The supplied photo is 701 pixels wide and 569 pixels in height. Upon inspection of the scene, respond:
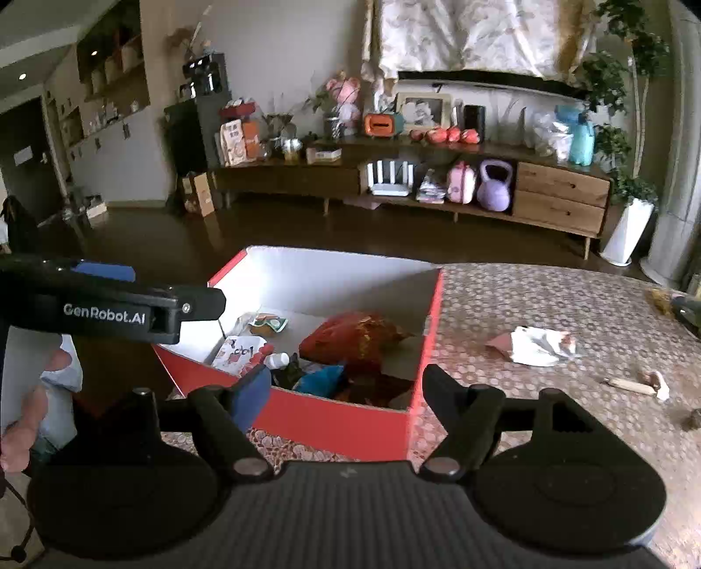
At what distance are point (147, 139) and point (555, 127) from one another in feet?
9.969

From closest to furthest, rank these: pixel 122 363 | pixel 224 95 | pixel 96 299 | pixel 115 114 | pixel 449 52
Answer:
pixel 96 299
pixel 122 363
pixel 449 52
pixel 224 95
pixel 115 114

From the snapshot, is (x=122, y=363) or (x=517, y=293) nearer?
(x=517, y=293)

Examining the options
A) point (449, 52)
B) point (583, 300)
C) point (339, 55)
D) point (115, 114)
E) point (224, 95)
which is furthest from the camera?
point (115, 114)

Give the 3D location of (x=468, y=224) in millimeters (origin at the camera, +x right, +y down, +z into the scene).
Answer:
(702, -393, 1780)

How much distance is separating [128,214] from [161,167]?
2.511 feet

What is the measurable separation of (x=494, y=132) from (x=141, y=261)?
92.28 inches

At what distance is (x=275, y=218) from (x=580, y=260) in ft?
6.114

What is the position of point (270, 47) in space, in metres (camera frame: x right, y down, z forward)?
(-0.536, -1.730, 1.792)

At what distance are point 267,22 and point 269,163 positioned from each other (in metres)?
1.099

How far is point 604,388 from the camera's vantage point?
31.9 centimetres

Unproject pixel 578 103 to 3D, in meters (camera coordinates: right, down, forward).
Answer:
(1.227, -1.002, 1.194)

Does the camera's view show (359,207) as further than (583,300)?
Yes

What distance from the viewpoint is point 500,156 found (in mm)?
1388

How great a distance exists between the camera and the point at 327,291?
460 millimetres

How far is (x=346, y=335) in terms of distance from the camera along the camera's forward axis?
1.227 feet

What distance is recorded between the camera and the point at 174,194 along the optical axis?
101.93 inches

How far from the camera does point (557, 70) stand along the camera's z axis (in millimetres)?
1127

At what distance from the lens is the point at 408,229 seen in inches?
70.35

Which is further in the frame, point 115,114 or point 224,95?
point 115,114

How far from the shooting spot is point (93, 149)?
2746mm

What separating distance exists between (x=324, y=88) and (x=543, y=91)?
4.420 ft

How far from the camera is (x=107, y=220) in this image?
279.7 cm
